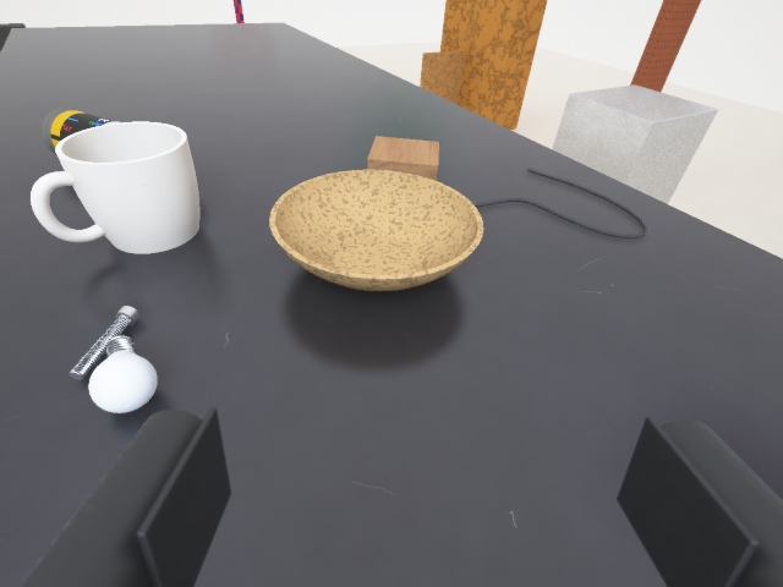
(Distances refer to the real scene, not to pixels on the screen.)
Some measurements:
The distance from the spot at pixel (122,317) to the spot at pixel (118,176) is 100 mm.
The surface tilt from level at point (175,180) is 88°.
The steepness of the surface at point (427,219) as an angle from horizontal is 42°.
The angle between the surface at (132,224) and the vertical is 7°.
